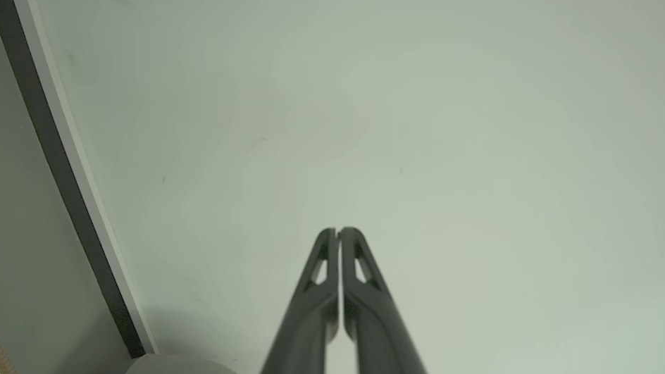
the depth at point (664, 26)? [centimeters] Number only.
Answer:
48.7
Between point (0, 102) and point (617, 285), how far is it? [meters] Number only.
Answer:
1.153
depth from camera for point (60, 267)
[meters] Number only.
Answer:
0.613
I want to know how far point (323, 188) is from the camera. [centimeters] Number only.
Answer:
61.5
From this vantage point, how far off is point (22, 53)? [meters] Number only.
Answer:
0.514
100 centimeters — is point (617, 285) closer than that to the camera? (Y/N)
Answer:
Y
